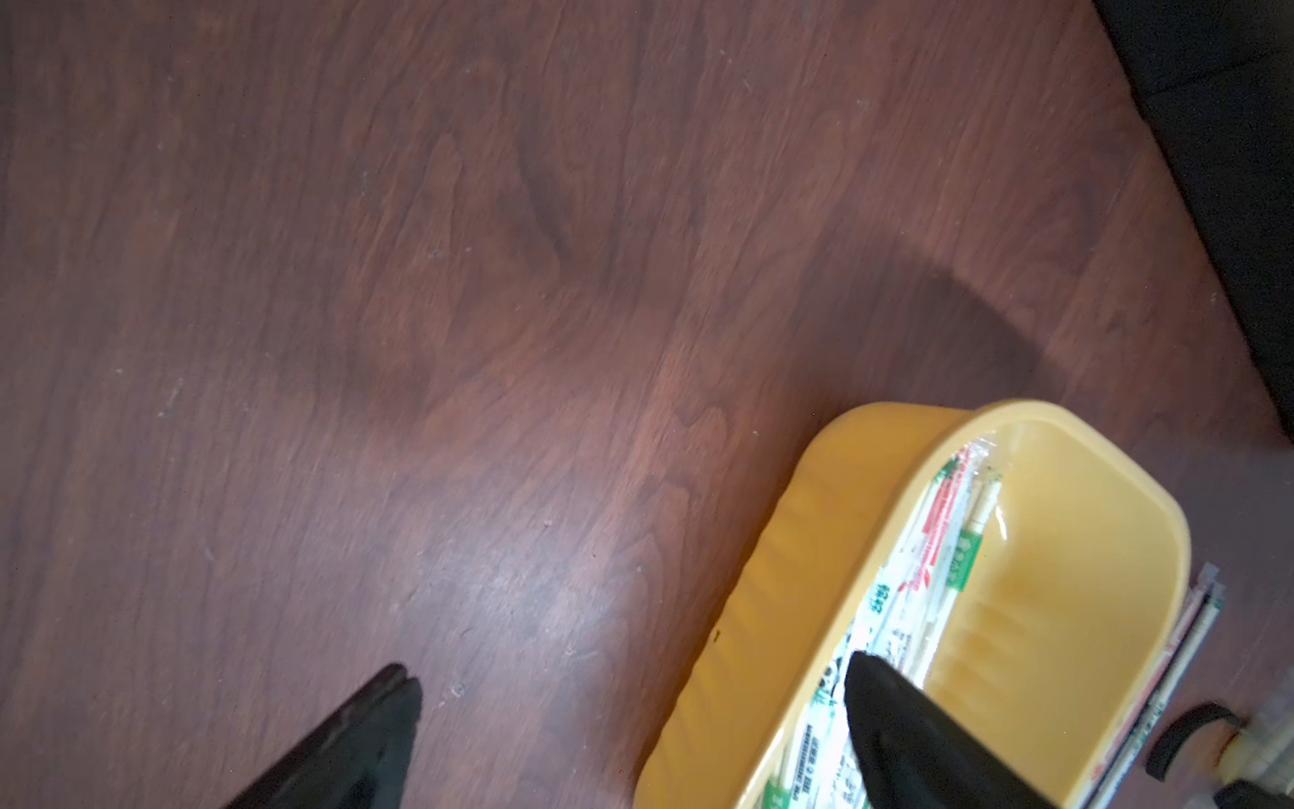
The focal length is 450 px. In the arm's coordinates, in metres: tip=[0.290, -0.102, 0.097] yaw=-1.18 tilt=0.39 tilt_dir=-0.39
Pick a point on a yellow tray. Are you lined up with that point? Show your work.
Yellow tray: at (1071, 599)
Spot straight below the gripper: (580, 507)
Offset right in the image ≈ 0.215 m
Offset up in the image ≈ -0.051 m
Image right, in the arm's axes = (cos(yaw), sin(yaw)) = (cos(-1.18), sin(-1.18)) = (0.381, -0.925)
Image up, in the arm's axes = (-sin(yaw), cos(yaw)) = (0.925, 0.381)
Move = offset right × image right + offset up × image up = 0.215 × (0.381, -0.925) + (-0.051) × (0.925, 0.381) = (0.035, -0.218) m
Target = tip + move = (0.290, -0.102) + (0.035, -0.218) = (0.325, -0.320) m
Distance to move = √(0.035² + (-0.218)²) = 0.221 m
Lined up (within 0.02 m)? 0.221 ≥ 0.02, so no
